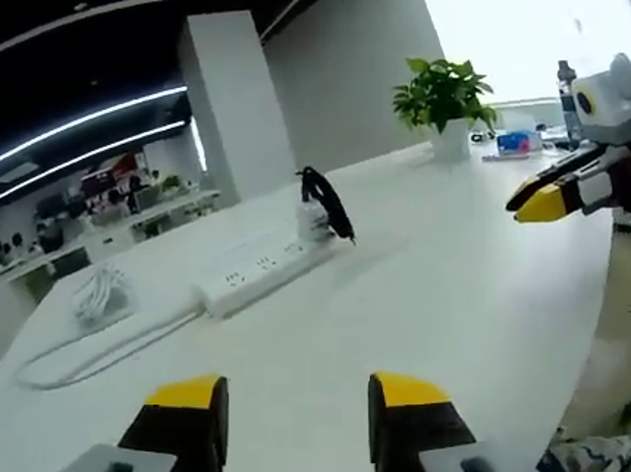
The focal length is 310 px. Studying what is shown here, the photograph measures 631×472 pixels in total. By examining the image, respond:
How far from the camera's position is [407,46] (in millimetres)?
2122

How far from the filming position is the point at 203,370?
24.4 cm

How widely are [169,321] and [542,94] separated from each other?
7.846ft

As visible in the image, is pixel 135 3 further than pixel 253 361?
Yes

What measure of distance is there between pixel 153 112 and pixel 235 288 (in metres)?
5.671

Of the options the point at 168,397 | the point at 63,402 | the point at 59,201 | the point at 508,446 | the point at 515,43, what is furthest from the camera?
the point at 59,201

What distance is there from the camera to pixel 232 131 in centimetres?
267.1

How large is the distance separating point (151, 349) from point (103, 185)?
5148 millimetres

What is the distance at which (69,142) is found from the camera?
402.3cm

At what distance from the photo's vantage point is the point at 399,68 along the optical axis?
2.276 metres

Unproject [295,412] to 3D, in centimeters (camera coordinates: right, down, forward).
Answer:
(-1.1, 11.6, 18.1)

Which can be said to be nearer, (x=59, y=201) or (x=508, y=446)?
(x=508, y=446)

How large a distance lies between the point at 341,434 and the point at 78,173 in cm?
598.4

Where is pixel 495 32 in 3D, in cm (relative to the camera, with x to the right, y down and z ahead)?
(131.8, -143.1, 158.8)

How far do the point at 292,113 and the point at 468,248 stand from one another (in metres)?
3.648

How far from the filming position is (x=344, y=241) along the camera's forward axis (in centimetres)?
47.3

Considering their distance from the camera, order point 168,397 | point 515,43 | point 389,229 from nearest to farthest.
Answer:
1. point 168,397
2. point 389,229
3. point 515,43

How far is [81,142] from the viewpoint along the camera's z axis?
417.5cm

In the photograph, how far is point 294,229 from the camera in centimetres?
60.9

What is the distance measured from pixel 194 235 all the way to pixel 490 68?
2245 millimetres

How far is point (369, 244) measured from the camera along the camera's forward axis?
17.01 inches

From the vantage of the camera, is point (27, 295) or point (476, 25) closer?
point (476, 25)

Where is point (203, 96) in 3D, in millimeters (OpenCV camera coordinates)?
(-1047, -1338, 2604)
